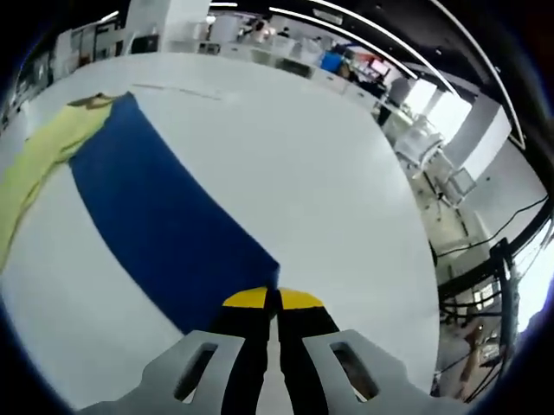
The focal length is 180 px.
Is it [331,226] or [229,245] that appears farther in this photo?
[331,226]

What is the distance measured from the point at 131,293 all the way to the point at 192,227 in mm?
76

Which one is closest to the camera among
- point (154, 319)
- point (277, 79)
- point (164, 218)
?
point (154, 319)

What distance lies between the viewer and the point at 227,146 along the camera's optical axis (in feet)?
0.721

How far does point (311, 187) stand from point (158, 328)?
211mm

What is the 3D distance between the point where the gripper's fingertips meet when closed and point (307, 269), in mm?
30

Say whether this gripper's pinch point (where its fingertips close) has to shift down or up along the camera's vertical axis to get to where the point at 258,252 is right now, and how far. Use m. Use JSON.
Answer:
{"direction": "up", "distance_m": 0.021}

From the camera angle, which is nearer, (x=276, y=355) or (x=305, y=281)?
(x=276, y=355)

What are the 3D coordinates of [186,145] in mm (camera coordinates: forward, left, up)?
(200, 108, 78)

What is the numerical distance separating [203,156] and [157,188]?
0.230ft

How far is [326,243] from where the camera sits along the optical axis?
17.4 cm

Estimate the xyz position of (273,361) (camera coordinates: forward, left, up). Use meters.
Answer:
(0.096, 0.000, -0.109)

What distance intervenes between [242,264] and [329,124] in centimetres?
36.7

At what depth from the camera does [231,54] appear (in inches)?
63.32

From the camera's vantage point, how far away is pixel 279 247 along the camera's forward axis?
15.6cm

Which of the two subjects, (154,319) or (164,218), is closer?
(154,319)

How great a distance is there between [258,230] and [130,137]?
214mm

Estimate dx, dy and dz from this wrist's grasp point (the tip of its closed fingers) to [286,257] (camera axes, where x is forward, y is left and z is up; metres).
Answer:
(0.025, 0.000, 0.013)

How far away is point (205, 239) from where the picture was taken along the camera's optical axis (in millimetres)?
137

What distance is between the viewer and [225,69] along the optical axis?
1.598ft

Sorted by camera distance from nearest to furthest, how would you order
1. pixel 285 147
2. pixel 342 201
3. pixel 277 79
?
pixel 342 201 → pixel 285 147 → pixel 277 79

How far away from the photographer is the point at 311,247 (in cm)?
16.6

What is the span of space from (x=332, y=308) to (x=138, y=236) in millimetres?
172

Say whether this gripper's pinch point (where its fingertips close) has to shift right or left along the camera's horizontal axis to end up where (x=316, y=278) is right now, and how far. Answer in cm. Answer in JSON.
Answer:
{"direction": "right", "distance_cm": 2.5}

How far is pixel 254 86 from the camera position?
41.1cm

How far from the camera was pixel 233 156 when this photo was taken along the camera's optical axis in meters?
0.211

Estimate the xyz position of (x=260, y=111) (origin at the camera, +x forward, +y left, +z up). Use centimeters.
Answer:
(31.6, 2.7, 18.5)
